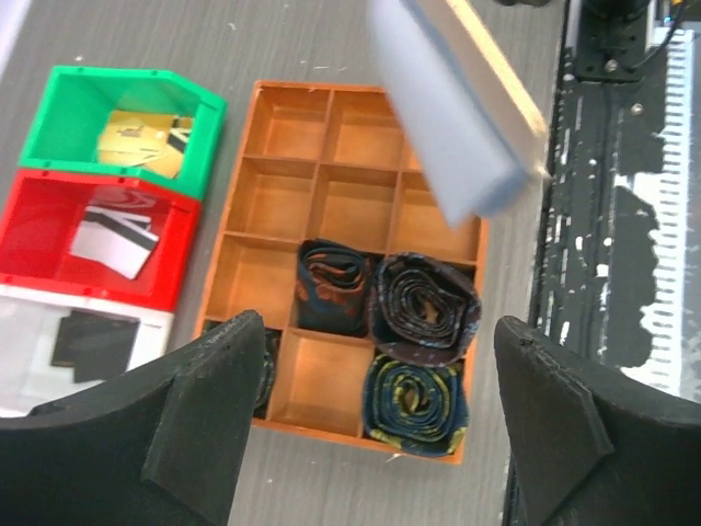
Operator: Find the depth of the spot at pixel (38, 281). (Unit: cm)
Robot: 46.8 cm
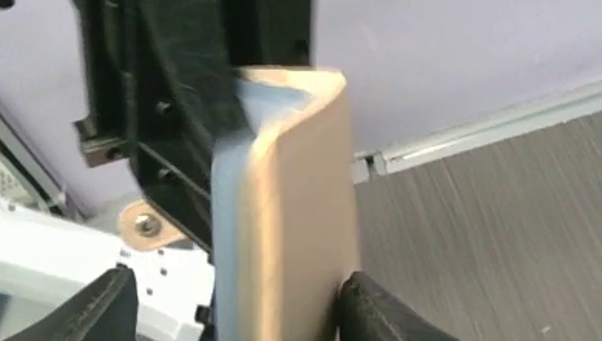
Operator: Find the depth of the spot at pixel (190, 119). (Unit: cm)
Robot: 19.1 cm
